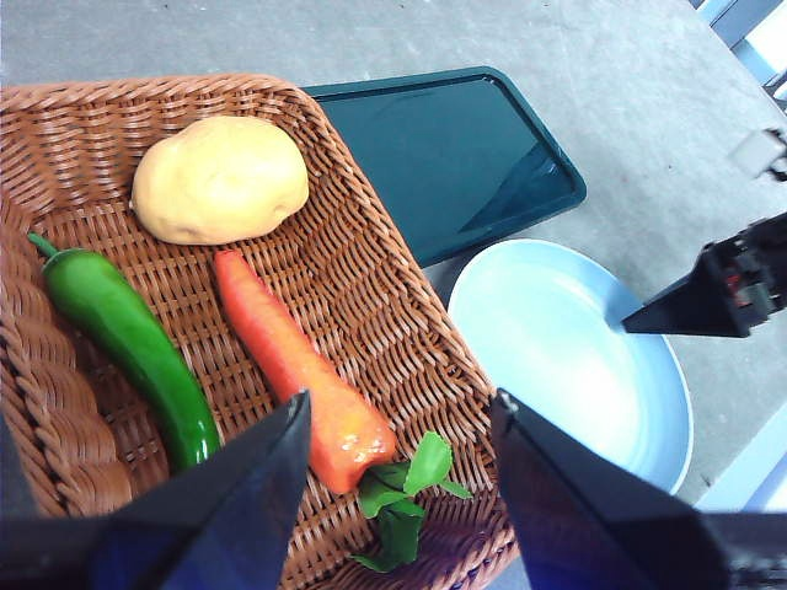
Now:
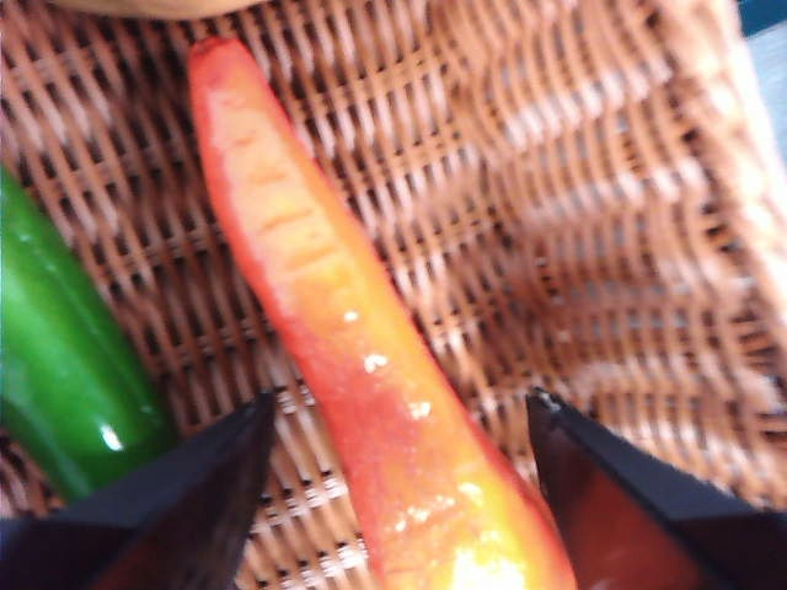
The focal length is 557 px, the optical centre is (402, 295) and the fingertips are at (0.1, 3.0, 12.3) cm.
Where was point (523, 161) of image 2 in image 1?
[345, 298]
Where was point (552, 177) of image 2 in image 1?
[357, 301]
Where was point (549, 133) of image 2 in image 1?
[352, 284]
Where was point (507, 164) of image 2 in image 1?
[339, 300]
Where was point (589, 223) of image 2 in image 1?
[373, 314]
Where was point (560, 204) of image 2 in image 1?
[362, 311]
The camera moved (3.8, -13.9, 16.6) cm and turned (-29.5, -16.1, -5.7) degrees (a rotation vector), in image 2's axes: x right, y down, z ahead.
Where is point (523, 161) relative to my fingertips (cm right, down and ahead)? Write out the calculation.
Match in image 1: (345, 298)
Lens distortion: small
With the camera's turn undone = (345, 298) rotated by (29.5, 16.1, 5.7) degrees = (526, -18)
Disparity in y = -18 - 161 = -179 px
Pixels from centre = -18 - 295 = -313 px
Depth = (focal length · move down - pixels from centre · move ahead) / disparity = (557 · (-13.9) - (-313) · 16.6) / (-179) = (-7742.3 - (-5195.8)) / (-179) = -2546.5 / (-179) = 14.2 cm
Right of the camera = (x - centre x) · depth / focal length = (523 - 402) · 14.2 / 557 = 3.1 cm
Down from the camera = (y - centre y) · depth / focal length = (161 - 295) · 14.2 / 557 = -3.4 cm
Offset = (right, down, depth) - fingertips = (3.1, -3.4, 14.2) - (0.1, 3.0, 12.3) = (3.0, -6.4, 1.9) cm
Would closing now pinch that exact spot? no
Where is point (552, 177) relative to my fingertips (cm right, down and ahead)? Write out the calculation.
Match in image 1: (357, 301)
Lens distortion: small
With the camera's turn undone = (357, 301) rotated by (29.5, 16.1, 5.7) degrees = (540, -14)
Disparity in y = -14 - 177 = -191 px
Pixels from centre = -14 - 295 = -309 px
Depth = (focal length · move down - pixels from centre · move ahead) / disparity = (557 · (-13.9) - (-309) · 16.6) / (-191) = (-7742.3 - (-5129.4)) / (-191) = -2612.9 / (-191) = 13.7 cm
Right of the camera = (x - centre x) · depth / focal length = (552 - 402) · 13.7 / 557 = 3.7 cm
Down from the camera = (y - centre y) · depth / focal length = (177 - 295) · 13.7 / 557 = -2.9 cm
Offset = (right, down, depth) - fingertips = (3.7, -2.9, 13.7) - (0.1, 3.0, 12.3) = (3.6, -5.9, 1.4) cm
Would closing now pinch that exact spot? no
